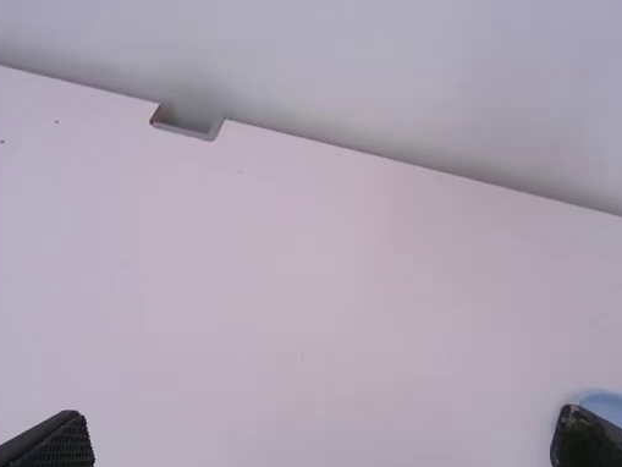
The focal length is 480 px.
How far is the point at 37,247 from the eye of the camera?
0.370 m

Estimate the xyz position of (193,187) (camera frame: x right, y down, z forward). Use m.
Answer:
(-0.101, -0.039, 0.416)

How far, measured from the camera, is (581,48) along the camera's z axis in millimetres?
352

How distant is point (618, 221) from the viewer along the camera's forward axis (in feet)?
1.422

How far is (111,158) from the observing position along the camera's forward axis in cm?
42.7

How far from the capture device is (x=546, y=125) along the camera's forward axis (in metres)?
0.409

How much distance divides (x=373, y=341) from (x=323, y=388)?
5.1 cm

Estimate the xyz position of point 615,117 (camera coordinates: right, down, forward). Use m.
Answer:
(0.246, -0.093, 0.387)

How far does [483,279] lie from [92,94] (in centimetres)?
39.9

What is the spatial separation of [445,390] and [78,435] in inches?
11.35

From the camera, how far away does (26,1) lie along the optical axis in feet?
1.462

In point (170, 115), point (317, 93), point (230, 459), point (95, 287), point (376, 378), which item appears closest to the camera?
point (230, 459)

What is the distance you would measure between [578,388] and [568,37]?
255mm

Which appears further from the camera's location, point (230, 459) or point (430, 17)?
point (430, 17)

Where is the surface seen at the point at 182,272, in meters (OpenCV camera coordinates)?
(-0.098, 0.030, 0.369)

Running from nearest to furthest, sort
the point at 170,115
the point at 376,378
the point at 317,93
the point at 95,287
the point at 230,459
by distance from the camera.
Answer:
the point at 230,459
the point at 376,378
the point at 95,287
the point at 317,93
the point at 170,115

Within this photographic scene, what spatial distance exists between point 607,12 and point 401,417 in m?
0.310

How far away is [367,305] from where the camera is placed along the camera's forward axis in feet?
1.199

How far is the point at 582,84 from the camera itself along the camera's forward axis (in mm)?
374

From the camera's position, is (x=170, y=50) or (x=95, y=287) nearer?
(x=95, y=287)

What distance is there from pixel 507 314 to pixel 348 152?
20.2cm

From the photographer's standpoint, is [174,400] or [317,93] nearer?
[174,400]

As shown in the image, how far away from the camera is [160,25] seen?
1.407 ft
